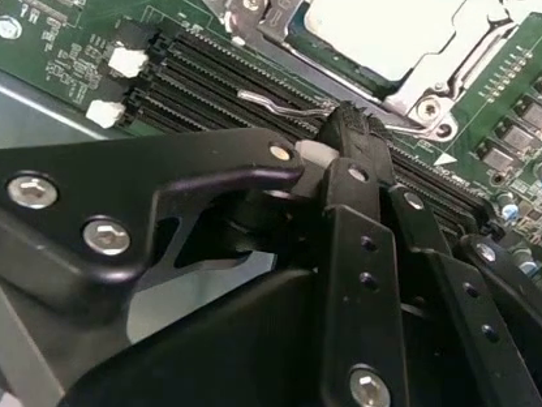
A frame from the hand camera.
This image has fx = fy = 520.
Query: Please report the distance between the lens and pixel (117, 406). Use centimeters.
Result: 5.8 centimeters
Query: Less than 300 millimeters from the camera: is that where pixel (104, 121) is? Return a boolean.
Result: true
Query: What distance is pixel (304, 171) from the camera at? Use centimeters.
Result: 11.1 centimeters
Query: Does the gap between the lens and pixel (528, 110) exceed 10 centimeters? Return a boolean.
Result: true
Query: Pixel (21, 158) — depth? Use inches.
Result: 3.0 inches
